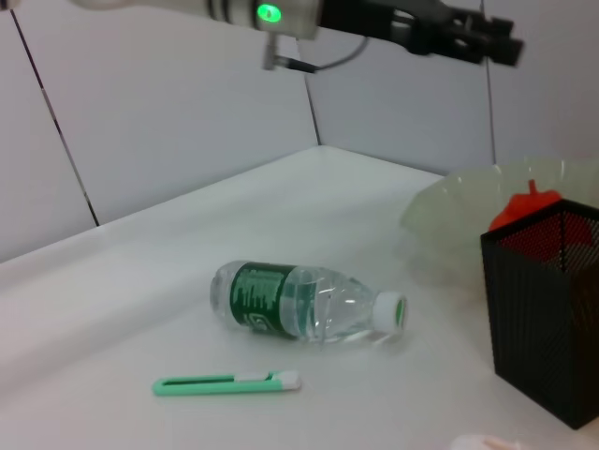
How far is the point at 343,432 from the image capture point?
1.274ft

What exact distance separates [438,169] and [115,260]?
1.464ft

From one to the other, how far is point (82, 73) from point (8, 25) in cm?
10.8

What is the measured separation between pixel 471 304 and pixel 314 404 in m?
0.166

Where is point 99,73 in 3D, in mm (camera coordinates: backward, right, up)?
(-831, -300, 222)

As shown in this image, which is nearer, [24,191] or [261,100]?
[24,191]

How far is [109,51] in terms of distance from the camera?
829 mm

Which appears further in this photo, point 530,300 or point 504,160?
point 504,160

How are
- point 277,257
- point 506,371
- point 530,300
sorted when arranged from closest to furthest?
point 530,300
point 506,371
point 277,257

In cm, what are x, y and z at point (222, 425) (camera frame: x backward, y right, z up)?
(-42.0, -6.2, -14.6)

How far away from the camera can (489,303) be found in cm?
38.1

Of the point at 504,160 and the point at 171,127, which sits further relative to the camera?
the point at 171,127

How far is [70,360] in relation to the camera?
0.545 m

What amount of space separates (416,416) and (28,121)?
682mm

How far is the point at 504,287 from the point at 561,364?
0.179 feet

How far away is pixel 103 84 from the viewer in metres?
0.838

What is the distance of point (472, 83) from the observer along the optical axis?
66.2cm

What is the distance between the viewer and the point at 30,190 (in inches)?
32.67

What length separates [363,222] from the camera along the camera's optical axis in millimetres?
686

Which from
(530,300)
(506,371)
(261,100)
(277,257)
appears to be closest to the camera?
(530,300)

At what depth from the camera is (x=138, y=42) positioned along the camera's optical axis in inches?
33.18

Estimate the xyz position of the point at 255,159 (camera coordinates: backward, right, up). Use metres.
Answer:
(-0.981, -0.087, 0.115)

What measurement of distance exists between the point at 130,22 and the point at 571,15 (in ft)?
1.945
